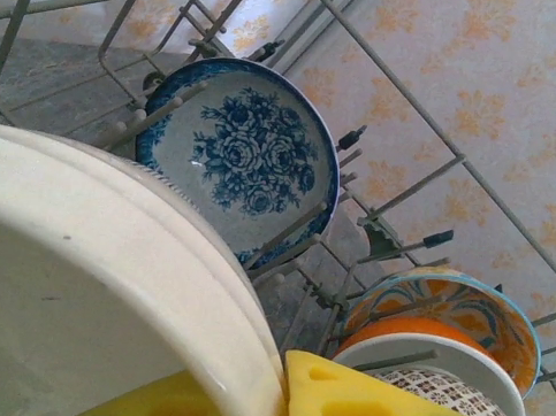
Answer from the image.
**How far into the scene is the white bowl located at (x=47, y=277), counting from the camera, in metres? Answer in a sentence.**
From the viewpoint of this photo, the white bowl located at (x=47, y=277) is 0.101 m away.

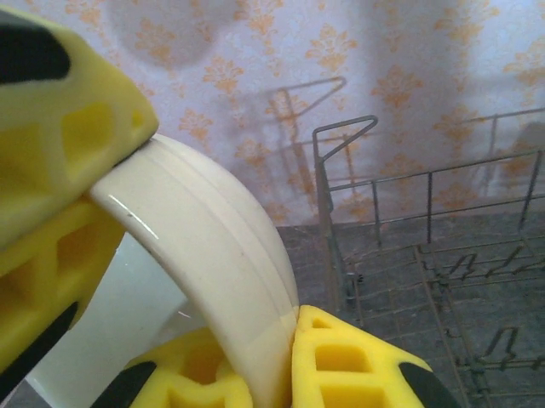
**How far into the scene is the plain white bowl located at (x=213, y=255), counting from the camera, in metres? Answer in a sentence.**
From the viewpoint of this photo, the plain white bowl located at (x=213, y=255) is 0.061 m away.

